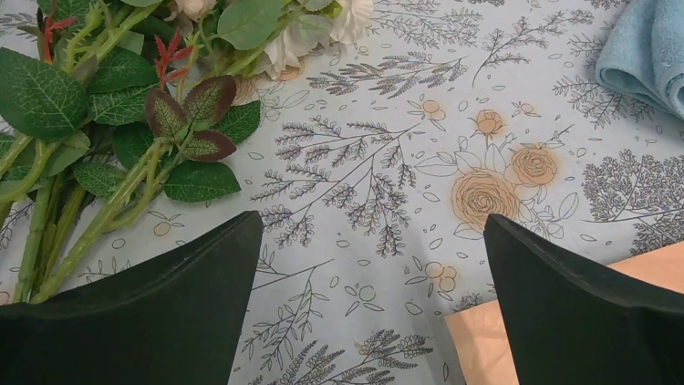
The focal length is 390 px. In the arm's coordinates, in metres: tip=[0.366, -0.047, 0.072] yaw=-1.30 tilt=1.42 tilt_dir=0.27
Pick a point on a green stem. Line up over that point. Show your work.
Green stem: pixel (45, 192)
Spot straight below the gripper: (373, 272)
Offset right in the picture ≈ -0.161 m
Offset up in the picture ≈ 0.027 m
Picture right, in the arm's axes = (cos(yaw), sin(yaw)) = (cos(-1.30), sin(-1.30)) = (0.267, -0.964)
Picture up, in the arm's axes = (-sin(yaw), cos(yaw)) = (0.964, 0.267)
Move = offset right * picture right + offset up * picture up = -0.161 * (0.267, -0.964) + 0.027 * (0.964, 0.267) = (-0.017, 0.162) m
Target = tip + move = (0.366, -0.047) + (-0.017, 0.162) = (0.349, 0.115) m
Distance to move = sqrt((-0.017)^2 + 0.162^2) = 0.163 m
Already lined up (within 0.02 m)? 0.163 >= 0.02, so no
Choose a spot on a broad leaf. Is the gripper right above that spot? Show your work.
Broad leaf: pixel (201, 182)
Spot straight below the gripper: (373, 272)
Offset right in the picture ≈ -0.092 m
Offset up in the picture ≈ 0.041 m
Picture right, in the arm's axes = (cos(yaw), sin(yaw)) = (cos(-1.30), sin(-1.30)) = (0.267, -0.964)
Picture up, in the arm's axes = (-sin(yaw), cos(yaw)) = (0.964, 0.267)
Move = offset right * picture right + offset up * picture up = -0.092 * (0.267, -0.964) + 0.041 * (0.964, 0.267) = (0.015, 0.100) m
Target = tip + move = (0.366, -0.047) + (0.015, 0.100) = (0.381, 0.053) m
Distance to move = sqrt(0.015^2 + 0.100^2) = 0.101 m
Lined up (within 0.02 m)? 0.101 >= 0.02, so no
